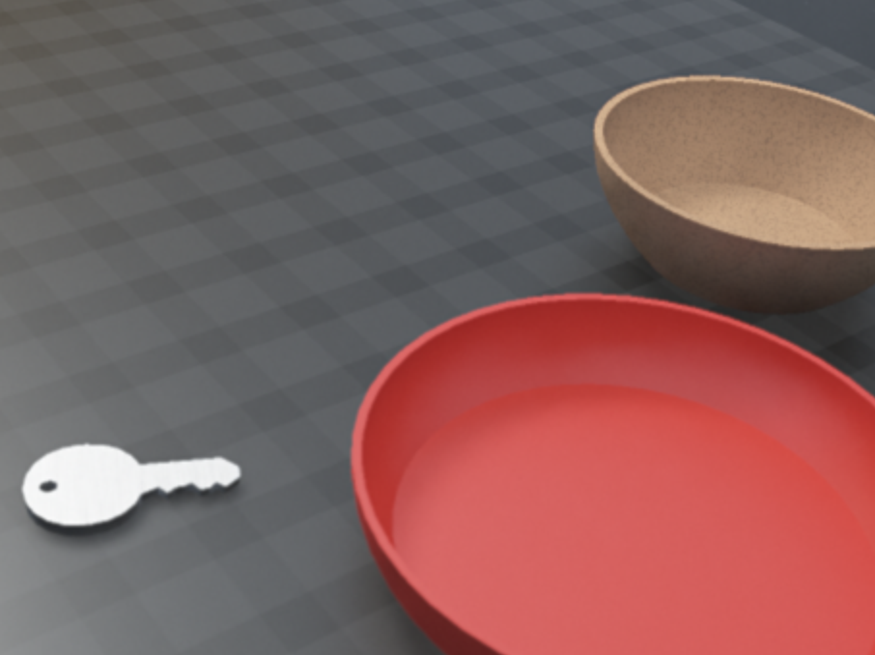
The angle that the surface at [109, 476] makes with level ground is 0 deg.
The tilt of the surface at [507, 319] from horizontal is 83 deg.
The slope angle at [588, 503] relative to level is 0 deg.
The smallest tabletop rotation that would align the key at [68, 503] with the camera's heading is 64 deg.
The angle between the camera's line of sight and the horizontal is 35 deg.
